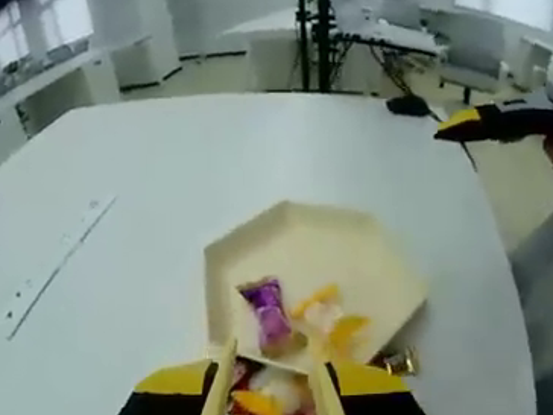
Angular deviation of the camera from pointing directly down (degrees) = 51
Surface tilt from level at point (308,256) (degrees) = 1
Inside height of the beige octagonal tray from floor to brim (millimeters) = 26
